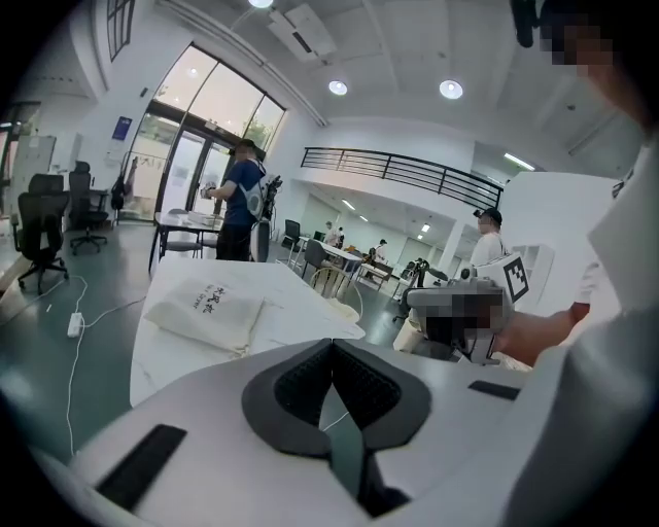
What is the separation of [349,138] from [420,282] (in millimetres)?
5103

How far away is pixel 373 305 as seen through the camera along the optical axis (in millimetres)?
3056

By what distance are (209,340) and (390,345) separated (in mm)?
2126

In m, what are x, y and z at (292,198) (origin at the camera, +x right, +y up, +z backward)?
(-1.454, 2.442, -5.567)

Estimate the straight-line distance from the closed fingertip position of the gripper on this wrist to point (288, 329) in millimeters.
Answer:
430

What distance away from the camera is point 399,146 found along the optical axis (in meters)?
3.753

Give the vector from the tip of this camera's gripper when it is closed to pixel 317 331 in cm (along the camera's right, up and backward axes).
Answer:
(-5.6, -19.1, -40.6)

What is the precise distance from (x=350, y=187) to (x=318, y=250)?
282.2 centimetres

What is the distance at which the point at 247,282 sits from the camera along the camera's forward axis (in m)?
0.654

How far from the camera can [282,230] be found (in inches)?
225.04

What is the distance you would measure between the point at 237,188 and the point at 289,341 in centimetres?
130.6

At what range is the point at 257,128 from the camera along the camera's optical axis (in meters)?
3.669

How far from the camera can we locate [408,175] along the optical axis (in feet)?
12.095

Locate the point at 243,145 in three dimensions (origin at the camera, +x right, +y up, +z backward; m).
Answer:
(-0.849, 1.132, -1.177)

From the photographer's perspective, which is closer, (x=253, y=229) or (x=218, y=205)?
(x=253, y=229)

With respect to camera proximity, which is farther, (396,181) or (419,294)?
(396,181)

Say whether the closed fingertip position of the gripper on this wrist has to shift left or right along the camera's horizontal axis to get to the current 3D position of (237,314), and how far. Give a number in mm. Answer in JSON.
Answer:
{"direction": "left", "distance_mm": 273}

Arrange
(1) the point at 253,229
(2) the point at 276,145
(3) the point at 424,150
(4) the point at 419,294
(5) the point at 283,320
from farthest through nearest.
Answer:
(2) the point at 276,145
(3) the point at 424,150
(1) the point at 253,229
(5) the point at 283,320
(4) the point at 419,294

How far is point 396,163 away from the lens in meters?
3.794

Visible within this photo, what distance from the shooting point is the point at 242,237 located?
1.297 meters

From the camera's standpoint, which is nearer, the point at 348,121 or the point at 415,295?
the point at 415,295

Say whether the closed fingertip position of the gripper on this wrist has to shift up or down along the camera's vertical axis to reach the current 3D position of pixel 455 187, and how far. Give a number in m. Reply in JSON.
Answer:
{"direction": "up", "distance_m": 1.978}

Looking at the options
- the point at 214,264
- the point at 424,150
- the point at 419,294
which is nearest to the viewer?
the point at 419,294

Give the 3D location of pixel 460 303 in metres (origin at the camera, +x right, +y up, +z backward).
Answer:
(0.158, -0.050, -0.154)

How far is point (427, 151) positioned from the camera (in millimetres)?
3408

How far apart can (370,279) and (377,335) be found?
2828 millimetres

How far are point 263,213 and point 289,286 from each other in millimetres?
876
